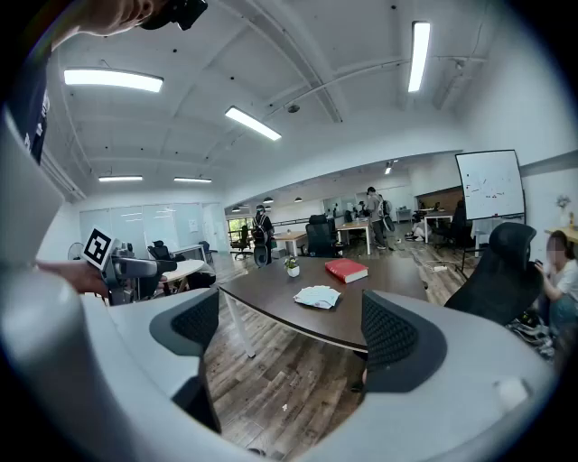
1. Give me the range from the camera to pixel x=320, y=275.
(A) 0.92 m
(B) 2.55 m
(C) 0.55 m
(D) 1.53 m
A
2. Would you say pixel x=245, y=209 is behind pixel x=258, y=117, depth-wise, from the camera's view?
(A) Yes
(B) No
A
3. which is nearer, pixel x=288, y=139 or pixel x=202, y=273
(A) pixel x=288, y=139
(B) pixel x=202, y=273
B
4. In three-dimensional space, how far apart are pixel x=320, y=275 and pixel x=202, y=273?
(A) 2.14 m
(B) 4.47 m
A
